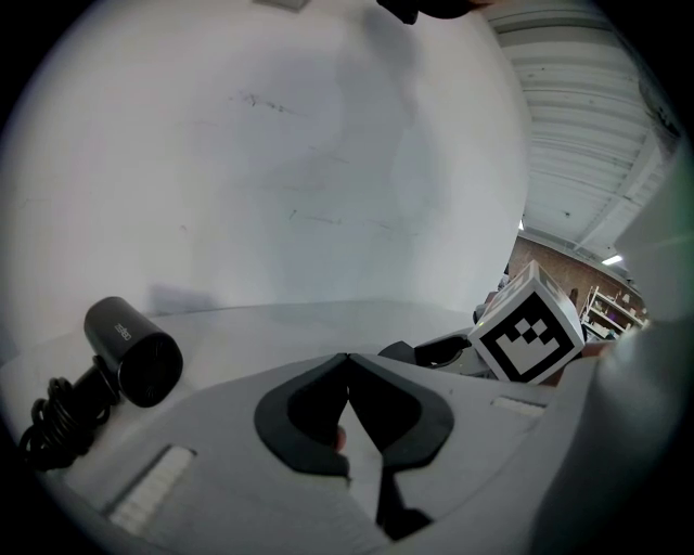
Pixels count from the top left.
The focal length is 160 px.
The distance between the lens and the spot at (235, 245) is 8 inches.
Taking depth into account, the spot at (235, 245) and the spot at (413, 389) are 10 inches apart.
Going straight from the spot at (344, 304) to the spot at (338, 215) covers 7 inches.
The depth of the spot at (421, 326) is 13 inches.
